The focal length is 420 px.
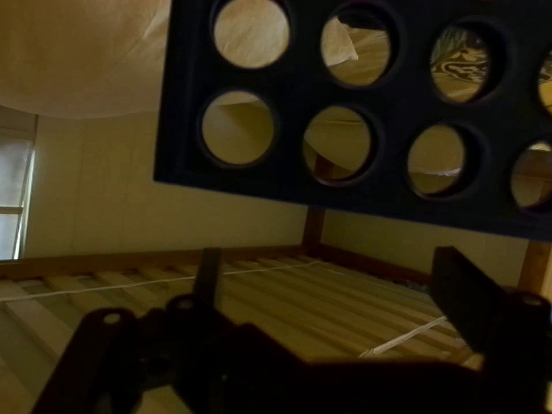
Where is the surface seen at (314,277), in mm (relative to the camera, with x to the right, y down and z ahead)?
(150, 280, 1682)

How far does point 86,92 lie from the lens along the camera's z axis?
17.88 inches

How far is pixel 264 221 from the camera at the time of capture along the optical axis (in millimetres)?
1982

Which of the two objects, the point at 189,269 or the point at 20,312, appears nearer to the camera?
the point at 20,312

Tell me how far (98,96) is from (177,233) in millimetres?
1176

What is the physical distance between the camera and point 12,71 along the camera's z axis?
0.401 meters

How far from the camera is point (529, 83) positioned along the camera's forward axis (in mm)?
136

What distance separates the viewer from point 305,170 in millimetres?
138

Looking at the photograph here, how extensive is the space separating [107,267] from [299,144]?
1.340 metres

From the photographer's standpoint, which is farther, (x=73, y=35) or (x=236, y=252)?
(x=236, y=252)

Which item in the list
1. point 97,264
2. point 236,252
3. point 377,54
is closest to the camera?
point 377,54

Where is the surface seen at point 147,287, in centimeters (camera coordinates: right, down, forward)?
(-38.8, 24.4, 124.9)

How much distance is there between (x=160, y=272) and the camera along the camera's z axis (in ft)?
4.646

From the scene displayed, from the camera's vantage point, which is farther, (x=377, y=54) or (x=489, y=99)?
(x=377, y=54)

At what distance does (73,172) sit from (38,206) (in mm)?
142

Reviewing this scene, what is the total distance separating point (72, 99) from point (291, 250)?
1616 millimetres

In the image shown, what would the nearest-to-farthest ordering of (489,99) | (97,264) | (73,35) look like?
(489,99), (73,35), (97,264)

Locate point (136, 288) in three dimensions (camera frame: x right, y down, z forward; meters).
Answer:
(-0.411, 0.240, 1.220)

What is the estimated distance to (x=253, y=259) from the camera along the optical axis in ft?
6.018

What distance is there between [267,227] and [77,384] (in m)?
1.920

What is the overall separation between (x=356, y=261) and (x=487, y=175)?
185.7cm

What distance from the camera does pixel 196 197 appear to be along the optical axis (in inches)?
64.94

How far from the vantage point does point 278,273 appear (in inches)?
65.34
